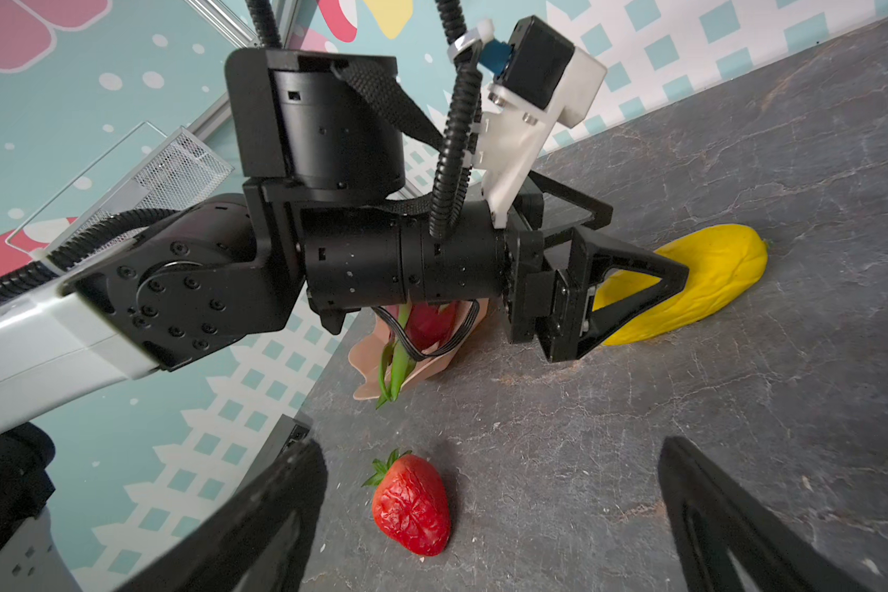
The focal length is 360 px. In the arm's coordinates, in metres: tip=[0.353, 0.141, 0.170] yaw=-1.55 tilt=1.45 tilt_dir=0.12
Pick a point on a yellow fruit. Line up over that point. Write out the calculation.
Yellow fruit: pixel (724, 254)
Going straight down, the gripper lands: below the picture
Offset right in the picture ≈ 0.091 m
Offset up in the picture ≈ 0.122 m
Picture right, in the arm's axes = (cos(yaw), sin(yaw)) = (cos(-1.55), sin(-1.55)) = (0.021, -1.000)
Picture up, in the arm's axes = (-sin(yaw), cos(yaw)) = (1.000, 0.021)
Move = offset right × picture right + offset up × picture up = 0.091 × (0.021, -1.000) + 0.122 × (1.000, 0.021) = (0.124, -0.088) m
New position = tip + move = (0.353, 0.141) + (0.124, -0.088) = (0.477, 0.053) m
Length of the move = √(0.124² + (-0.088)²) = 0.152 m
Lined up before moving (within 0.02 m)? 0.152 ≥ 0.02, so no
